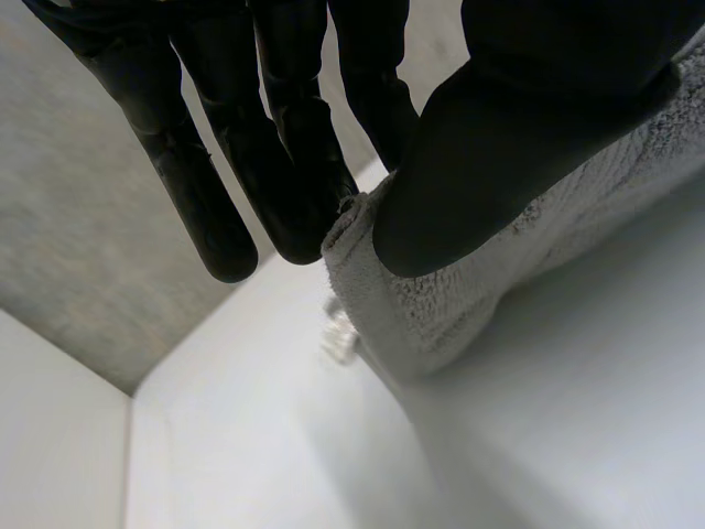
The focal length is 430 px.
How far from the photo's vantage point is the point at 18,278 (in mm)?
558

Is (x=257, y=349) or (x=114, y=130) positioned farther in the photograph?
(x=114, y=130)

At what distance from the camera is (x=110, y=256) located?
599mm

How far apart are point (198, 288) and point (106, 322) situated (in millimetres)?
134

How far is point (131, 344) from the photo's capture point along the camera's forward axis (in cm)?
63.4

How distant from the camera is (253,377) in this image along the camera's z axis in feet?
1.348

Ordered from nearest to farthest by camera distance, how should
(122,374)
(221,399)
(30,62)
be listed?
(221,399) → (30,62) → (122,374)

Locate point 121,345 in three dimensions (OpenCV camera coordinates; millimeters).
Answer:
(-339, 113, 629)

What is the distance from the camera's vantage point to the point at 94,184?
0.573 meters

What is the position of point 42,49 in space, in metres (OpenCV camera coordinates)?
(-0.378, -0.266, 0.521)

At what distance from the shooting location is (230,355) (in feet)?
1.565

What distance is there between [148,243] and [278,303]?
25.3 centimetres

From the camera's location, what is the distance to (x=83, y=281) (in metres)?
0.591

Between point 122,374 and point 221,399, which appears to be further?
point 122,374

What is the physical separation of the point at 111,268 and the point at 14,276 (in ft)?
0.365

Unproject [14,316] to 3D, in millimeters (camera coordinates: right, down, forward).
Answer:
(-447, 64, 565)

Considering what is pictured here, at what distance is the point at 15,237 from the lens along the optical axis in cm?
54.8

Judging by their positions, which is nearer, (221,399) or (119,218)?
(221,399)

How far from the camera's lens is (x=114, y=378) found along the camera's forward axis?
63.3cm

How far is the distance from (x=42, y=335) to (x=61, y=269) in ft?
0.311

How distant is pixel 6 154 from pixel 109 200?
12.1cm

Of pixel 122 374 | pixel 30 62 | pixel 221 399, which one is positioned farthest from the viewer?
pixel 122 374

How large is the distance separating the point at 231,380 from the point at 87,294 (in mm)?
306
